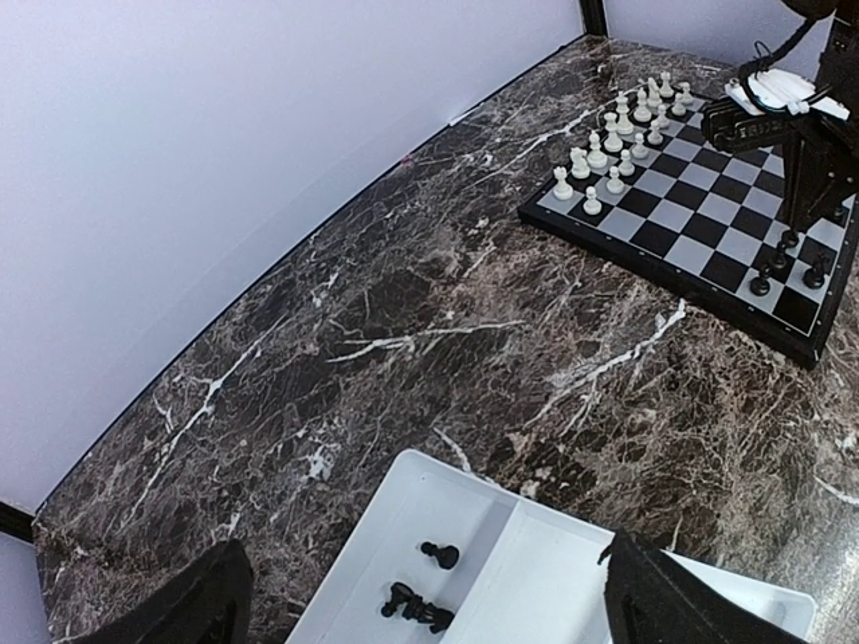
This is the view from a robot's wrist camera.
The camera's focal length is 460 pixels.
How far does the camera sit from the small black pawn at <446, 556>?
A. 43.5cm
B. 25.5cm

B.

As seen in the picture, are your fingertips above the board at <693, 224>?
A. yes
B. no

B.

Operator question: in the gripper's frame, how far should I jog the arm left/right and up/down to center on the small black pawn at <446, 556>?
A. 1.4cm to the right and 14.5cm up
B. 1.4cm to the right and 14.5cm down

B.

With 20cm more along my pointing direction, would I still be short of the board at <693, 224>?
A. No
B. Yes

B.

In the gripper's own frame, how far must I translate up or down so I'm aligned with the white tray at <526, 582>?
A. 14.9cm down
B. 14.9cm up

A.

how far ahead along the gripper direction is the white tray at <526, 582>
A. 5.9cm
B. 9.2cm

B.

